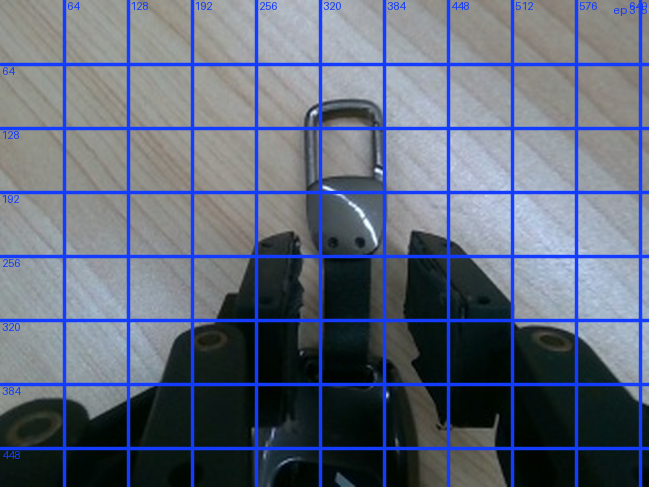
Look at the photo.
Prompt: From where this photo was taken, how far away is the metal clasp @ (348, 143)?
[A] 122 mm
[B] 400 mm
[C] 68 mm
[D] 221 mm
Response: A

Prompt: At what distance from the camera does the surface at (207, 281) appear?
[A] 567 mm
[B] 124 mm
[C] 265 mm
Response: B

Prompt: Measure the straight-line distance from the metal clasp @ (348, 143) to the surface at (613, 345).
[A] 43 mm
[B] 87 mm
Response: B

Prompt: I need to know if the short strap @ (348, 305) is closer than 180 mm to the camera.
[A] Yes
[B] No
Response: A

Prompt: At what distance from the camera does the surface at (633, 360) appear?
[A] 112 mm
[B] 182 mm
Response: A

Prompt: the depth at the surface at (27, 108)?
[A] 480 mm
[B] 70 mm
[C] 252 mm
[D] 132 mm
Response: D

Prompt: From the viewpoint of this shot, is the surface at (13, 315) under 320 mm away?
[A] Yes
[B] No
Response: A

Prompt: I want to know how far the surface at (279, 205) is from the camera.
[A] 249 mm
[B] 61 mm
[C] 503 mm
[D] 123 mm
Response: D

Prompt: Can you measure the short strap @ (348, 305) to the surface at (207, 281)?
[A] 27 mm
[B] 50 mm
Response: B

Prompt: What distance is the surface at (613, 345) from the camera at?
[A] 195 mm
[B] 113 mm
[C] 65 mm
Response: B

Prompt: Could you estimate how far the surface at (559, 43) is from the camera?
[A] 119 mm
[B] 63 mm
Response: A

